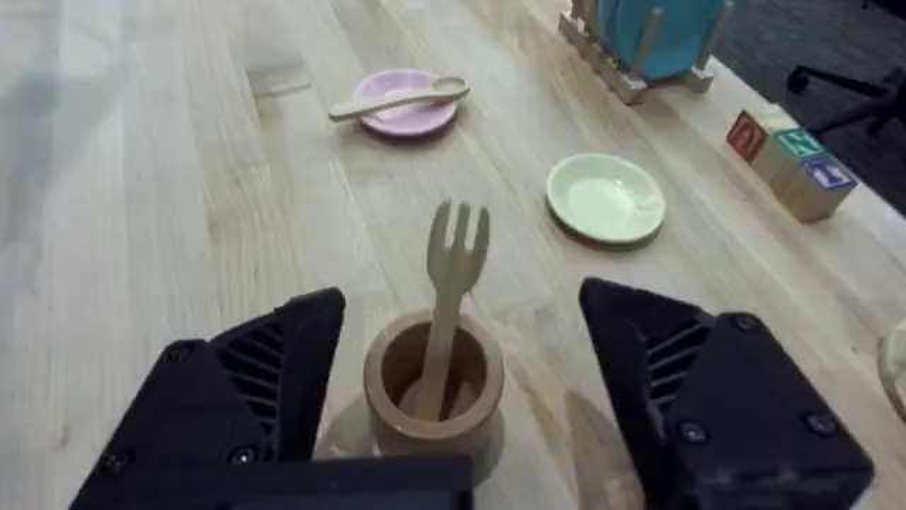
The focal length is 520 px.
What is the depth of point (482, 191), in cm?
35.7
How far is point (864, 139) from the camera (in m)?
1.762
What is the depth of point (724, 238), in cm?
34.6
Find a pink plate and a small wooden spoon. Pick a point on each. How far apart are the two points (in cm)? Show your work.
Pink plate: pixel (414, 119), depth ≈ 39.1 cm
Small wooden spoon: pixel (448, 89), depth ≈ 40.1 cm
Offset across the image ≈ 3.6 cm
Depth offset = 40.1 - 39.1 = 1.0 cm
Straight-line distance = √(offset across the image² + depth offset²) = √(3.6² + 1.0²) = 3.7 cm
